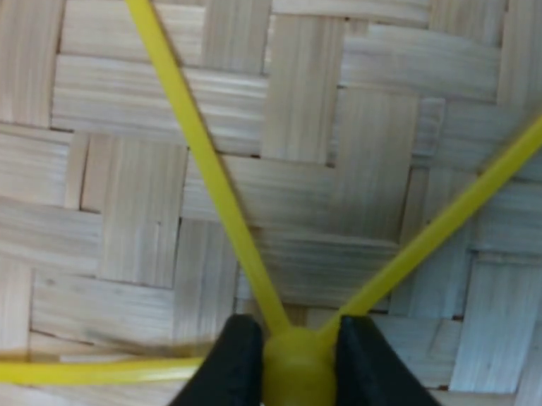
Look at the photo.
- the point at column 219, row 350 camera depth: 3.9 in
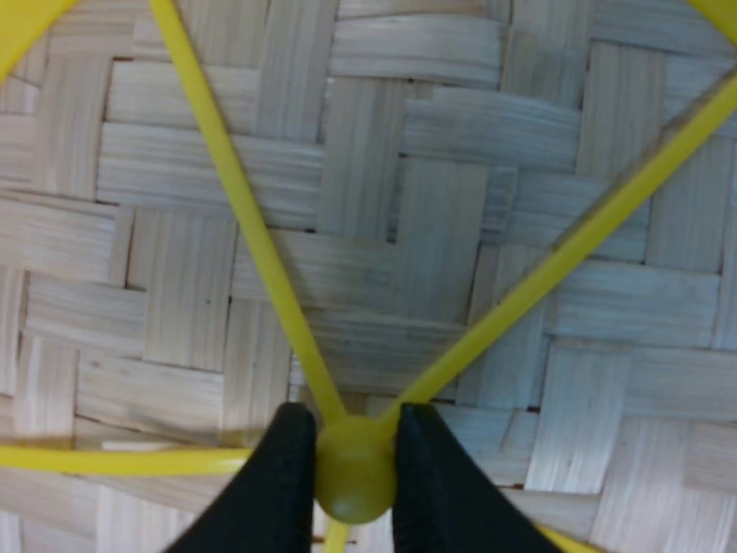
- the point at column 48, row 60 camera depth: 5.2 in
